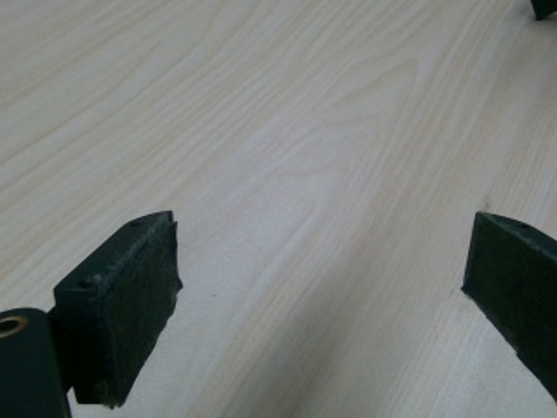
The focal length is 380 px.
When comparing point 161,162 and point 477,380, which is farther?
point 161,162

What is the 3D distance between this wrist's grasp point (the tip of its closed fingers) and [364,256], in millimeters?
63

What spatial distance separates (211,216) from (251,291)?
41 mm

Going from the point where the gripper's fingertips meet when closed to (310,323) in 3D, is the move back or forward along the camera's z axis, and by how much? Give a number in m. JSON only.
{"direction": "forward", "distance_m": 0.041}

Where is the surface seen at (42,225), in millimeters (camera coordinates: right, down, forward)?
(-108, 8, 175)

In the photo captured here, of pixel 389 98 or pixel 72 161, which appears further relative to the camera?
pixel 389 98

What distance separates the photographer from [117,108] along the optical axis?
21.2cm

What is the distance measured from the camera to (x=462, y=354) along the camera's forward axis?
5.83 inches

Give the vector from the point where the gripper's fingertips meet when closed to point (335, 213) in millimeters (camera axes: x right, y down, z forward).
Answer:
(14, -5, 66)

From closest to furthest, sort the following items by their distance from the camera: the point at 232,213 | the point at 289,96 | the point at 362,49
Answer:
the point at 232,213, the point at 289,96, the point at 362,49

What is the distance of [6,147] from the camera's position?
0.647ft

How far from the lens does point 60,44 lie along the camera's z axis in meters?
0.239

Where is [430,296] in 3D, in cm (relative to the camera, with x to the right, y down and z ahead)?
(6.5, 3.8, 16.0)

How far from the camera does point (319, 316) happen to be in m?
0.155

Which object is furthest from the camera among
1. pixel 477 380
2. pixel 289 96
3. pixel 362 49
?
pixel 362 49

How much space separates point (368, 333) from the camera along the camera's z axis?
152 millimetres

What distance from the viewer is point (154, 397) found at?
140mm

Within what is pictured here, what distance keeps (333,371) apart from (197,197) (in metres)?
0.099

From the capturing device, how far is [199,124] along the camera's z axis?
20.7 centimetres

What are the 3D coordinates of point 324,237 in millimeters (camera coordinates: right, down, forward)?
(21, 13, 173)

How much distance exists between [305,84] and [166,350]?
0.530 ft

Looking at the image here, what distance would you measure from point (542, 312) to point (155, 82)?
0.216m

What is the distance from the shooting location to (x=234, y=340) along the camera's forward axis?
5.91 inches

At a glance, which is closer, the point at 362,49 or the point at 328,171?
the point at 328,171

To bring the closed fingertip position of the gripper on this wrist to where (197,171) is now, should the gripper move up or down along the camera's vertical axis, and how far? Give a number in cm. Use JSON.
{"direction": "up", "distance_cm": 2.6}

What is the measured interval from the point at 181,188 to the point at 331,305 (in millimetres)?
90
